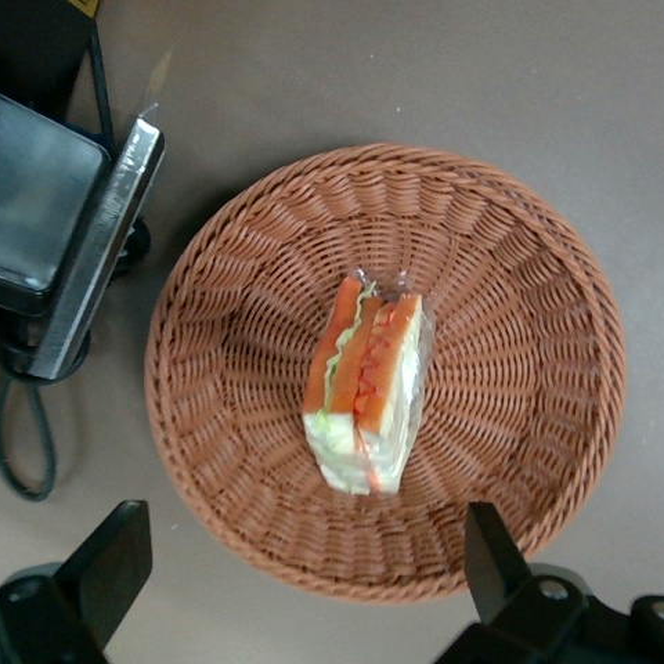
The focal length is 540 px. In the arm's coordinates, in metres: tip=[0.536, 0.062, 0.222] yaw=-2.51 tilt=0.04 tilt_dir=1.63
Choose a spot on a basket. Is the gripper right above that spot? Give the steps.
Basket: at (524, 381)
Spot straight below the gripper: (329, 412)
Error right in the picture ~ 0.127 m
Error up in the picture ~ -0.018 m (as if seen from straight overhead; perspective puts the point's pixel above the landing spot)
Picture right, in the arm's axes = (cos(yaw), sin(yaw)) = (cos(-2.51), sin(-2.51)) = (-0.807, -0.590)
Picture up, in the arm's axes = (-sin(yaw), cos(yaw)) = (0.590, -0.807)
Move = error right * picture right + error up * picture up = 0.127 * (-0.807, -0.590) + (-0.018) * (0.590, -0.807) = (-0.113, -0.060) m
Target = tip + move = (0.536, 0.062) + (-0.113, -0.060) = (0.423, 0.002) m
Length of the move = sqrt((-0.113)**2 + (-0.060)**2) = 0.128 m
Lined up (within 0.02 m)? 0.128 >= 0.02, so no
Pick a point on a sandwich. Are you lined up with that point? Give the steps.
Sandwich: at (363, 404)
Spot straight below the gripper: (329, 412)
Error right in the picture ~ 0.016 m
Error up in the picture ~ 0.003 m
Picture right, in the arm's axes = (cos(yaw), sin(yaw)) = (cos(-2.51), sin(-2.51)) = (-0.807, -0.590)
Picture up, in the arm's axes = (-sin(yaw), cos(yaw)) = (0.590, -0.807)
Move = error right * picture right + error up * picture up = 0.016 * (-0.807, -0.590) + 0.003 * (0.590, -0.807) = (-0.011, -0.012) m
Target = tip + move = (0.536, 0.062) + (-0.011, -0.012) = (0.525, 0.050) m
Length of the move = sqrt((-0.011)**2 + (-0.012)**2) = 0.016 m
Lined up (within 0.02 m)? 0.016 < 0.02, so yes
